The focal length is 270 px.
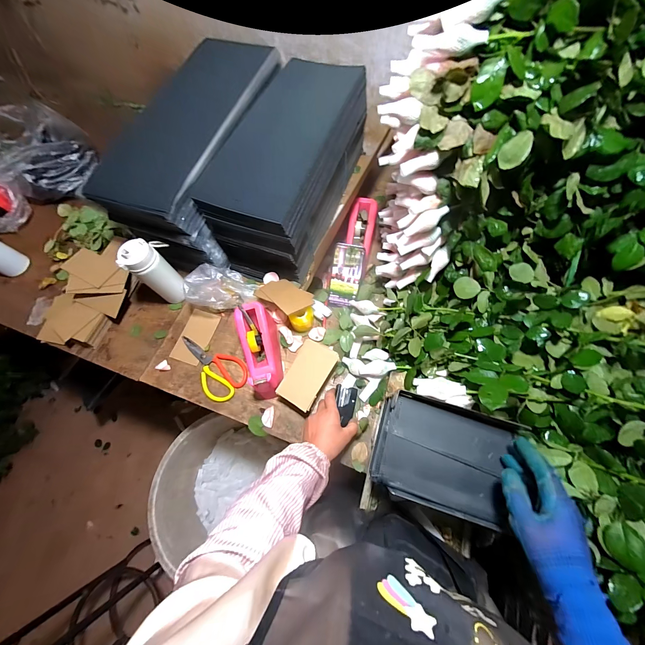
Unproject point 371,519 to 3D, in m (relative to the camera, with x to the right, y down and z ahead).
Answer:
(0.078, 0.316, 0.440)

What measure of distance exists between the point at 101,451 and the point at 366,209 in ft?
5.514

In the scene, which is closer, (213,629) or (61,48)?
(213,629)

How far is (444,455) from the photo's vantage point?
1.477 ft

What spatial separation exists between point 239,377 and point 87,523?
1408 mm

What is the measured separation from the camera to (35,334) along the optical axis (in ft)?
2.414

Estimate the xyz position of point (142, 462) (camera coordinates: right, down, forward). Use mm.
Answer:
(-903, 703, 1375)

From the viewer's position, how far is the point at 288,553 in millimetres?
347

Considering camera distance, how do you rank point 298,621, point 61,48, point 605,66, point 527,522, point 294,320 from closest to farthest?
point 298,621 < point 527,522 < point 605,66 < point 294,320 < point 61,48

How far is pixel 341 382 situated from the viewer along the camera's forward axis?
2.089 feet

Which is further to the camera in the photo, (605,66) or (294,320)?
(294,320)

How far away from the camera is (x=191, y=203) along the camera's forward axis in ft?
1.969

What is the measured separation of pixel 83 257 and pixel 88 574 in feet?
5.001

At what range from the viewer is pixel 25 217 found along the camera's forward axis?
34.59 inches

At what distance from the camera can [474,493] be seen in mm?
427

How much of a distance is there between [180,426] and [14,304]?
2.558ft

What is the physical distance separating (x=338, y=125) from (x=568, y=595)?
87.7 centimetres

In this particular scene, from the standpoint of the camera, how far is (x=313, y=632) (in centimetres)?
20.4

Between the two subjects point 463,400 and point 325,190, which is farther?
point 325,190

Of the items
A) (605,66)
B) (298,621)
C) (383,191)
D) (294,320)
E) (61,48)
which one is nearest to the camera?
(298,621)

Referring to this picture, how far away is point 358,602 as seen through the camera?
0.227 meters

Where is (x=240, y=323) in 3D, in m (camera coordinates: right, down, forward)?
(-0.182, 0.002, 0.611)

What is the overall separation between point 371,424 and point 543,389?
333 mm
